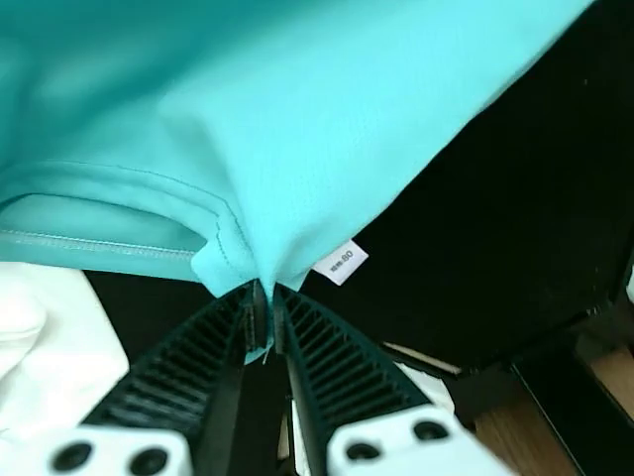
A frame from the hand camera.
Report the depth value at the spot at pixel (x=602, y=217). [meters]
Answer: 0.235 meters
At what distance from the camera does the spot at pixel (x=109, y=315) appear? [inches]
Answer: 10.2 inches
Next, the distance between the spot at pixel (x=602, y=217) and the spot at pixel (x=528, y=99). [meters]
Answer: 0.077 meters
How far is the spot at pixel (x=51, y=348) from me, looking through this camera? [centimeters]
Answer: 26.0 centimeters
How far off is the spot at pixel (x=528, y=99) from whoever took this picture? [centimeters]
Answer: 21.3 centimeters
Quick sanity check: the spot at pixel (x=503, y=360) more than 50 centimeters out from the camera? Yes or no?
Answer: no
